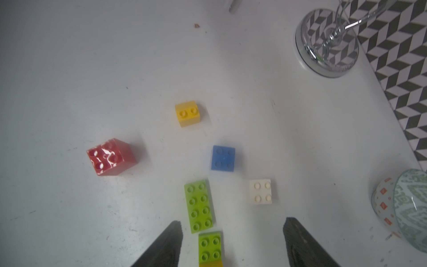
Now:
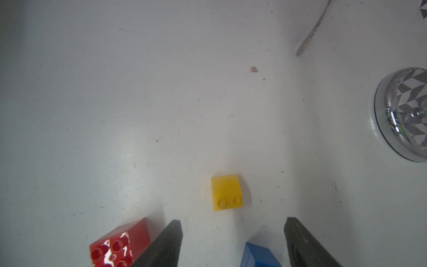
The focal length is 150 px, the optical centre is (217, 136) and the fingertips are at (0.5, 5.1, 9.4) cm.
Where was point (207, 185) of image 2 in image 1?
[173, 111]
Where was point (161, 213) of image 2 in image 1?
[141, 139]
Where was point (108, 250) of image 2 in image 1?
[102, 151]
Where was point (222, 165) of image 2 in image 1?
[181, 96]
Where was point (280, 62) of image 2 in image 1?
[217, 18]
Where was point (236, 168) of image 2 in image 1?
[193, 97]
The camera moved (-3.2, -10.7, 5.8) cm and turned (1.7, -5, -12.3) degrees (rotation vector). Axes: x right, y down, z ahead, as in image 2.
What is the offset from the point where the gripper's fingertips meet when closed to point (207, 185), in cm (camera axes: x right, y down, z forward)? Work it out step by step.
Same point in image 1: (173, 111)
Lens distortion: small
Corrected for the turn = (173, 111) rotated by (-1.7, 5, 12.3) degrees = (193, 109)
Disparity in y = 109 − 185 = -76 px
Pixels from centre = 109 − 136 = -27 px
Depth = (focal length × move down − pixels from centre × move ahead) ÷ disparity = (150 × (-10.7) − (-27) × 5.8) ÷ (-76) = (-1605 − (-156.6)) ÷ (-76) = -1448.4 ÷ (-76) = 19.1 cm
Right of the camera ≈ -1.2 cm
Down from the camera ≈ 5.9 cm
From the fingertips = (right, down, depth) − fingertips = (-1.2, 5.9, 19.1) − (0.5, 5.1, 9.4) = (-1.7, 0.8, 9.7) cm
Between the fingers? no
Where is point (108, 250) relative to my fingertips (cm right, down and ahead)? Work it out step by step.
Same point in image 1: (102, 151)
Lens distortion: small
Corrected for the turn = (102, 151) rotated by (-1.7, 5, 12.3) degrees = (120, 132)
Disparity in y = 132 − 250 = -118 px
Pixels from centre = 132 − 136 = -4 px
Depth = (focal length × move down − pixels from centre × move ahead) ÷ disparity = (150 × (-10.7) − (-4) × 5.8) ÷ (-118) = (-1605 − (-23.2)) ÷ (-118) = -1581.8 ÷ (-118) = 13.4 cm
Right of the camera ≈ -9.8 cm
Down from the camera ≈ 9.6 cm
From the fingertips = (right, down, depth) − fingertips = (-9.8, 9.6, 13.4) − (0.5, 5.1, 9.4) = (-10.3, 4.5, 4.0) cm
Between the fingers? no
